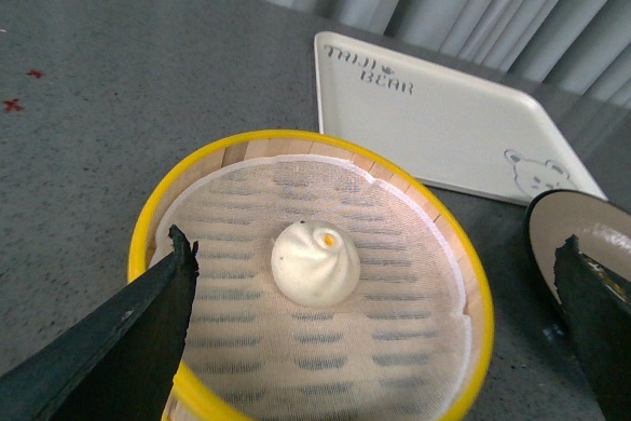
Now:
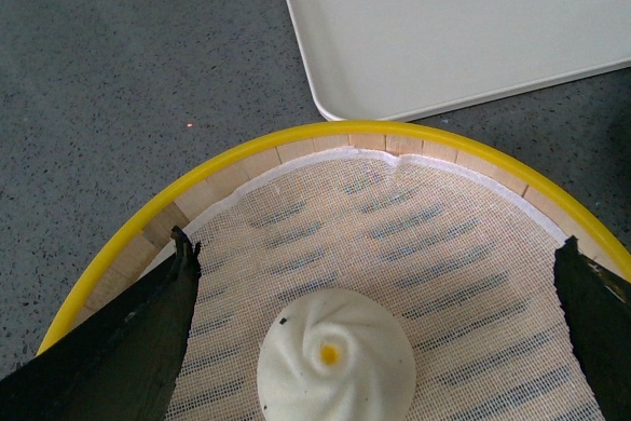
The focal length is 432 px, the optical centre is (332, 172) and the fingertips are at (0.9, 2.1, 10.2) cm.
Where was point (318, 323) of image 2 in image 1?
[324, 227]
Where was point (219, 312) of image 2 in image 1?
[245, 217]
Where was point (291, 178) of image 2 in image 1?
[308, 165]
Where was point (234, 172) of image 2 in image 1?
[283, 144]
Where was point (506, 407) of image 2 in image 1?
[395, 317]
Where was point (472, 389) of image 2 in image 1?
[380, 304]
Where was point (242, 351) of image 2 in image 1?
[256, 241]
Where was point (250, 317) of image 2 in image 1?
[265, 226]
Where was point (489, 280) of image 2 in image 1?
[401, 260]
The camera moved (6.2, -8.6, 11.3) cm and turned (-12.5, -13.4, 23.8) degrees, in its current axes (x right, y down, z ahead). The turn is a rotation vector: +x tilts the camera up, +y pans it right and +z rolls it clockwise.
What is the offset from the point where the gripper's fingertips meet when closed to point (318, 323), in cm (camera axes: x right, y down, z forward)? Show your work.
Match in image 1: (324, 227)
Lens distortion: small
Corrected for the turn = (324, 227) rotated by (12.5, 13.4, -23.8) degrees = (428, 112)
Disparity in y = 112 - 323 = -211 px
Pixels from centre = 112 - 172 = -60 px
Depth = (focal length * move down - pixels from centre * move ahead) / disparity = (432 * (-8.6) - (-60) * 11.3) / (-211) = (-3715.2 - (-678)) / (-211) = -3037.2 / (-211) = 14.4 cm
Right of the camera = (x - centre x) * depth / focal length = (318 - 332) * 14.4 / 432 = -0.5 cm
Down from the camera = (y - centre y) * depth / focal length = (323 - 172) * 14.4 / 432 = 5.0 cm
From the fingertips = (right, down, depth) - fingertips = (-0.5, 5.0, 14.4) - (0.9, 2.1, 10.2) = (-1.4, 2.9, 4.2) cm
Between the fingers? no
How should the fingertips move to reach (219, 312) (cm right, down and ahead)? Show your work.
Match in image 1: (245, 217)
Lens distortion: small
Corrected for the turn = (245, 217) rotated by (12.5, 13.4, -23.8) degrees = (351, 135)
Disparity in y = 135 - 312 = -177 px
Pixels from centre = 135 - 172 = -37 px
Depth = (focal length * move down - pixels from centre * move ahead) / disparity = (432 * (-8.6) - (-37) * 11.3) / (-177) = (-3715.2 - (-418.1)) / (-177) = -3297.1 / (-177) = 18.6 cm
Right of the camera = (x - centre x) * depth / focal length = (219 - 332) * 18.6 / 432 = -4.9 cm
Down from the camera = (y - centre y) * depth / focal length = (312 - 172) * 18.6 / 432 = 6.0 cm
From the fingertips = (right, down, depth) - fingertips = (-4.9, 6.0, 18.6) - (0.9, 2.1, 10.2) = (-5.8, 3.9, 8.4) cm
Between the fingers? no
